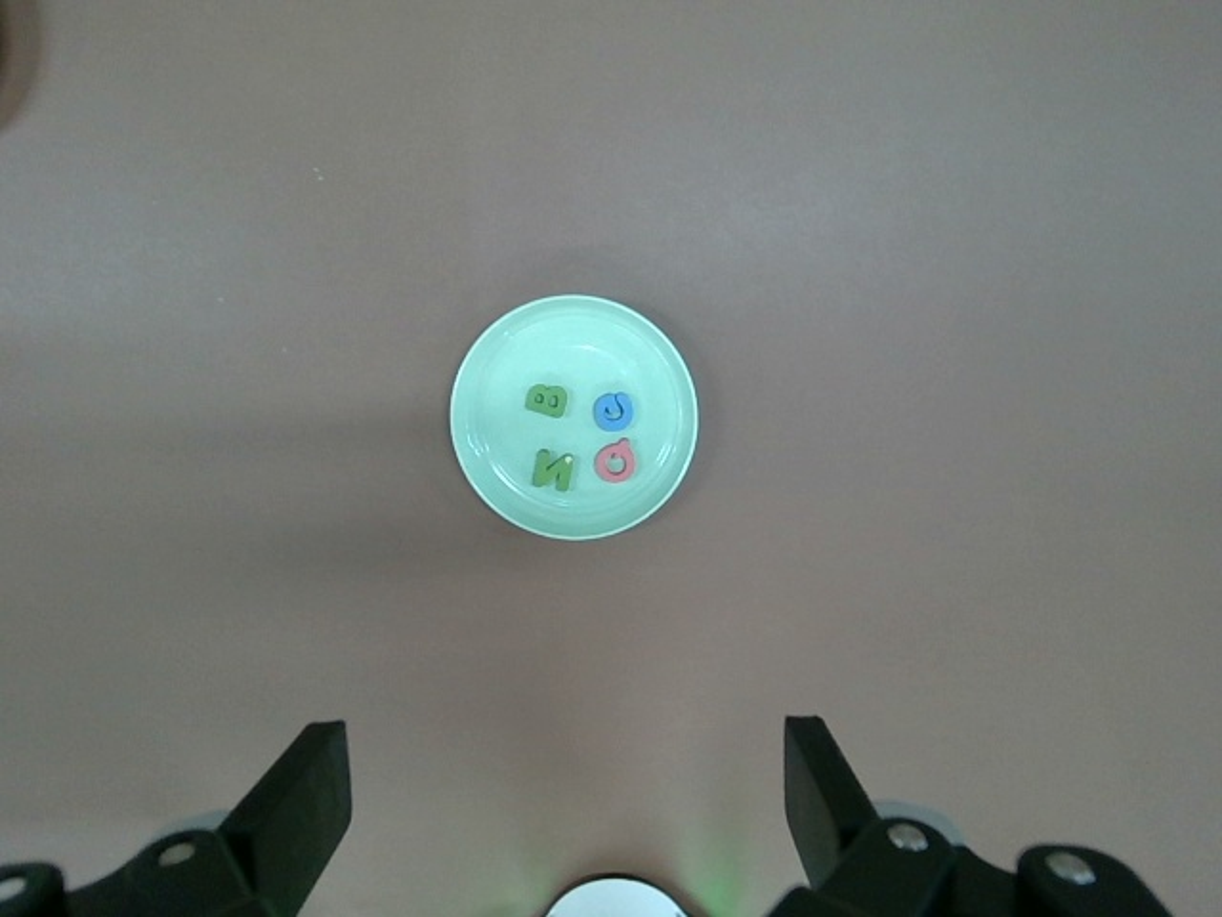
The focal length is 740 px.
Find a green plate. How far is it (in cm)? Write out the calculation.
Location: (575, 421)
Edges: (486, 330), (662, 506)
Apparent size = sqrt((662 - 486)^2 + (506 - 330)^2) = 249 px
Physical size ≈ 19.9 cm
Depth = focal length * physical size / apparent size = 740 * 19.9 / 249 = 59.1 cm
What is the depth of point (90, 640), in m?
0.667
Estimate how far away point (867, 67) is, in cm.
55.2
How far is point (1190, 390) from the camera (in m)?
0.599
